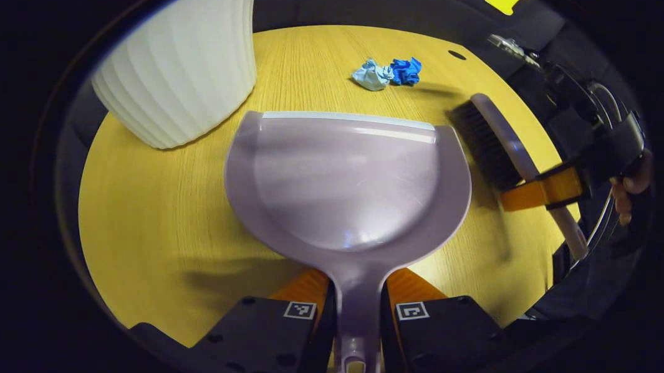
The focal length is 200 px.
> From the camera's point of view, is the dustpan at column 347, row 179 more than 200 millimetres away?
No
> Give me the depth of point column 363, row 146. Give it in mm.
174 millimetres
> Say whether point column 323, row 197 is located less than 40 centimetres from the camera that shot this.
Yes
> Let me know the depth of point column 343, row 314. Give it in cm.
9.2 centimetres
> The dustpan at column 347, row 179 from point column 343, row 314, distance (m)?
0.117 metres
